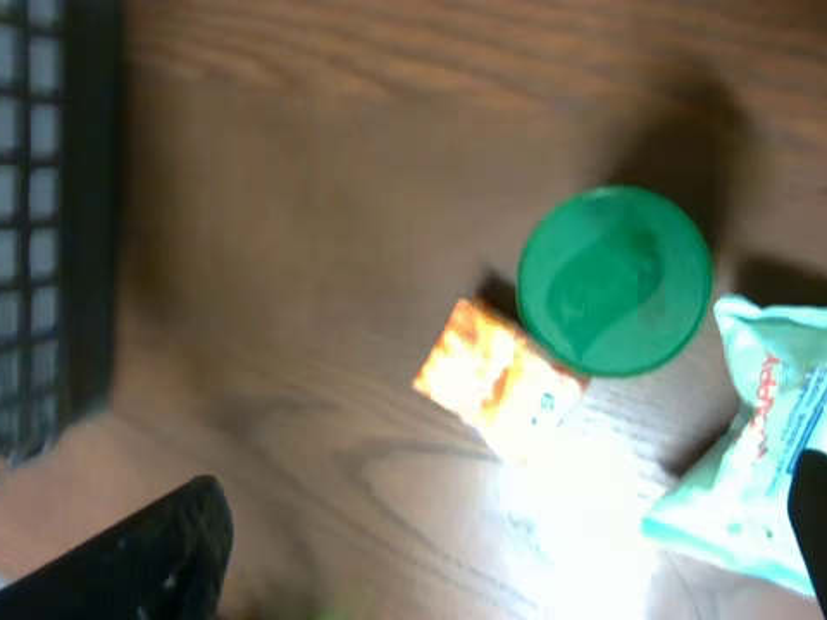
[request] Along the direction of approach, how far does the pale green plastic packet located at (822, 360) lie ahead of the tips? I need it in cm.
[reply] 11.7 centimetres forward.
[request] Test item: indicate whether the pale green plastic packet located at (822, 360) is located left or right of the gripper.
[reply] That's right.
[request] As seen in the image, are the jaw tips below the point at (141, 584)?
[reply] No.
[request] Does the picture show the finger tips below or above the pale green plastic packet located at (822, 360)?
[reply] In the picture, the finger tips are below the pale green plastic packet located at (822, 360).
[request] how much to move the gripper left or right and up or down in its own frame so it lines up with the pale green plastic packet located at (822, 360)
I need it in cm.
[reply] Go 12.7 centimetres right and 3.7 centimetres down.
